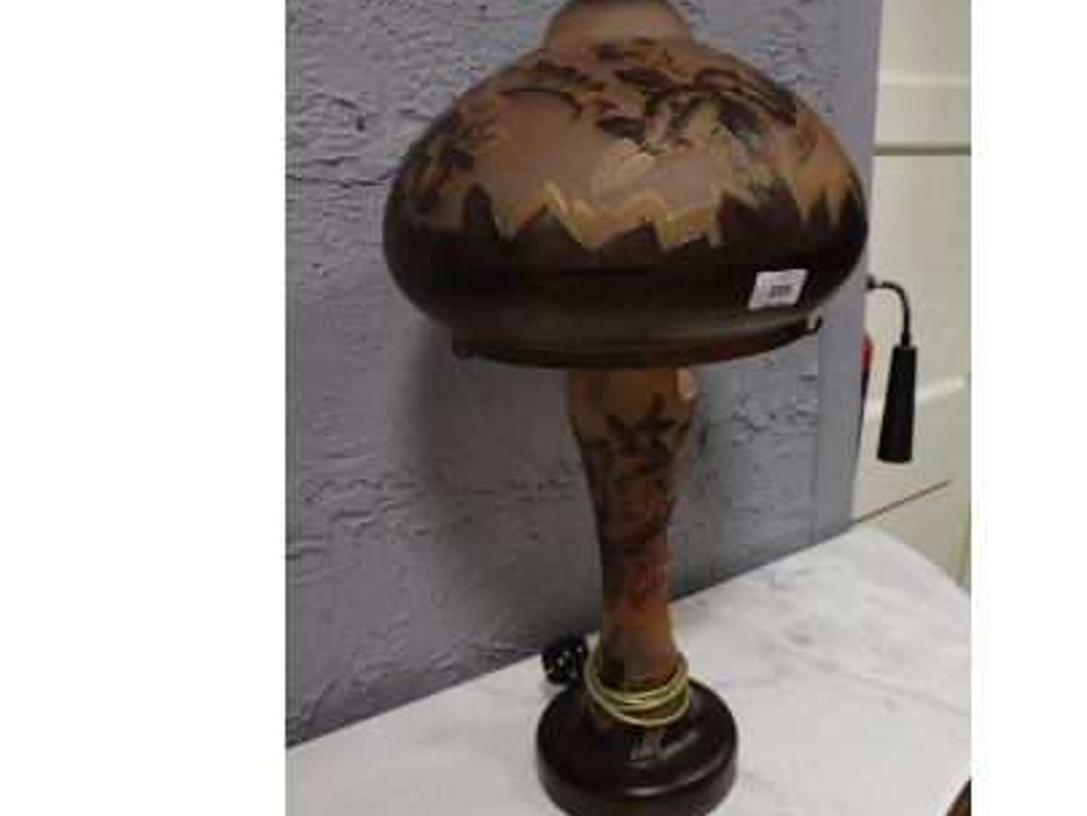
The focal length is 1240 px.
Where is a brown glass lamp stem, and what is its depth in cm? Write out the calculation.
Location: (633, 510)
Edge pixels: (630, 370), (639, 690)
Span in the image = √((639 - 630)² + (690 - 370)²) = 320 px
True span ≈ 24.2 cm
Depth = focal length × true span / span in the image = 1240 × 24.2 / 320 = 93.8 cm
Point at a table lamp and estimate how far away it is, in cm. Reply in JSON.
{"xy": [628, 294], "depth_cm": 74.9}
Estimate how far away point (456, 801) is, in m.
1.017
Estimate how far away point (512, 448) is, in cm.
114.9
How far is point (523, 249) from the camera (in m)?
0.750
